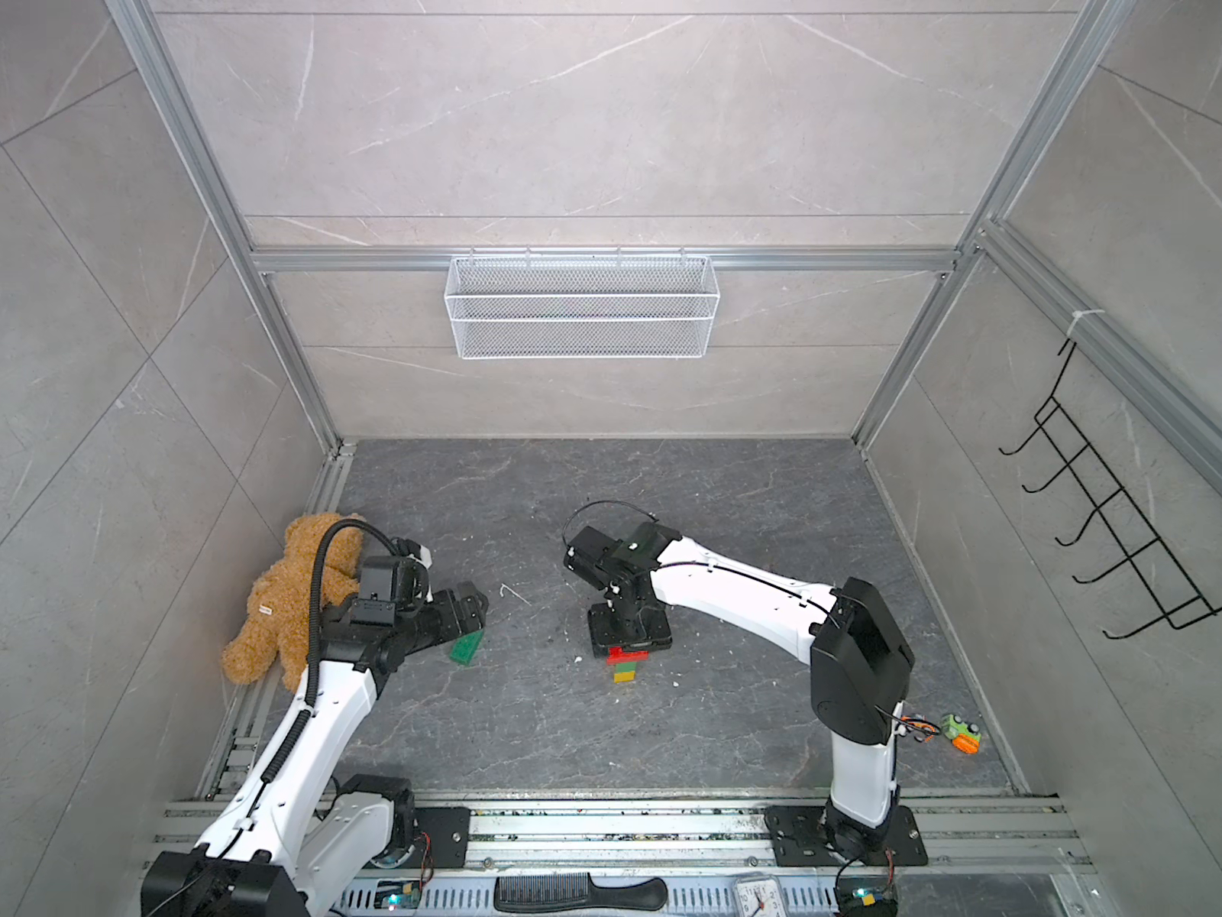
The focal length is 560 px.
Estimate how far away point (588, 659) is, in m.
0.916
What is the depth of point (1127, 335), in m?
0.680
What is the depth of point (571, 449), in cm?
122.3
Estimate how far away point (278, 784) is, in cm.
44.5
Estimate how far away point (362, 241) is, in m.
0.928
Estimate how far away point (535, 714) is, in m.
0.860
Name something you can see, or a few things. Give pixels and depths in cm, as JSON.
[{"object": "long green lego brick", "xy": [463, 648], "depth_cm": 91.2}, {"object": "aluminium mounting rail", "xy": [970, 837], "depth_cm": 76.4}, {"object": "white wire mesh basket", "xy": [519, 313], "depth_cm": 90.2}, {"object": "black wire hook rack", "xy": [1120, 567], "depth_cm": 66.3}]
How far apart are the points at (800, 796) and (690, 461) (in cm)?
64.7
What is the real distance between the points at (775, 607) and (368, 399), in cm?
96.4
